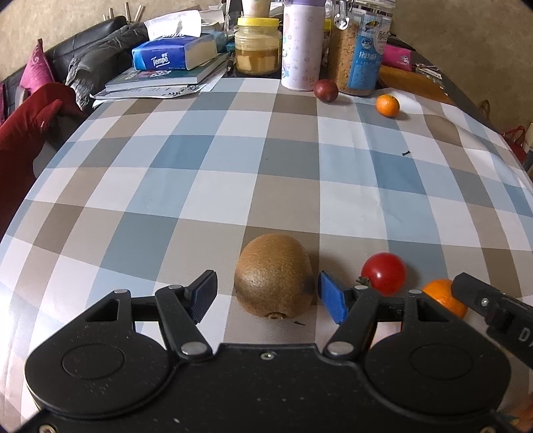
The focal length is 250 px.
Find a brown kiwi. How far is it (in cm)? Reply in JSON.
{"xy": [274, 275], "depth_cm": 13.9}
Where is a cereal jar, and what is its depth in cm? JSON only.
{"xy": [361, 50], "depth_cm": 29.4}
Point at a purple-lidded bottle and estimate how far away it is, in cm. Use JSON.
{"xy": [302, 43], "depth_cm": 30.2}
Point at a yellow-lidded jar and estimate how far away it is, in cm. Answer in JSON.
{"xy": [257, 45], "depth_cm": 35.6}
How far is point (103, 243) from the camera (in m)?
0.198
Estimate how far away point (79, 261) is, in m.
0.185
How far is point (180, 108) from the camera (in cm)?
33.7
